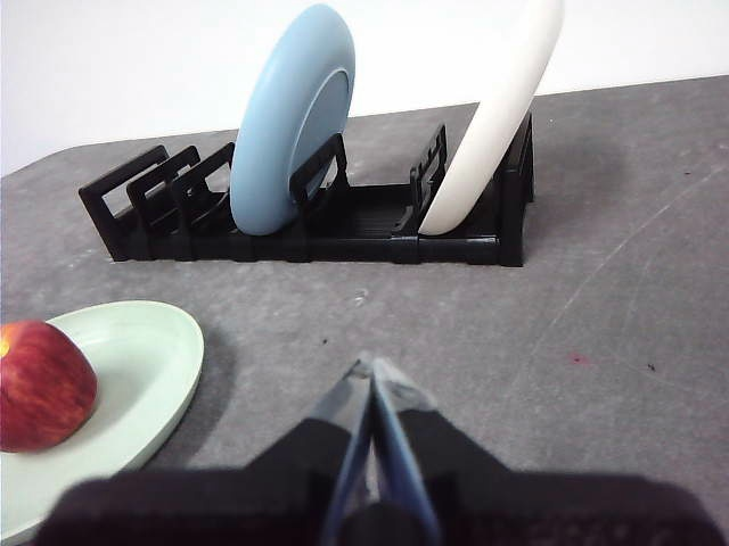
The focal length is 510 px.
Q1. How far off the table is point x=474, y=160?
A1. roughly 95 millimeters

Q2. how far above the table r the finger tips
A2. roughly 127 millimeters

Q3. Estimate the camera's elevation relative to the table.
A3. roughly 219 millimeters

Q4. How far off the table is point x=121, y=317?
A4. roughly 19 millimeters

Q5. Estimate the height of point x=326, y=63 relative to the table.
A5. roughly 150 millimeters

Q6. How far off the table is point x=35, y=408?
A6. roughly 44 millimeters

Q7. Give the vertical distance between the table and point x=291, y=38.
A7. roughly 175 millimeters

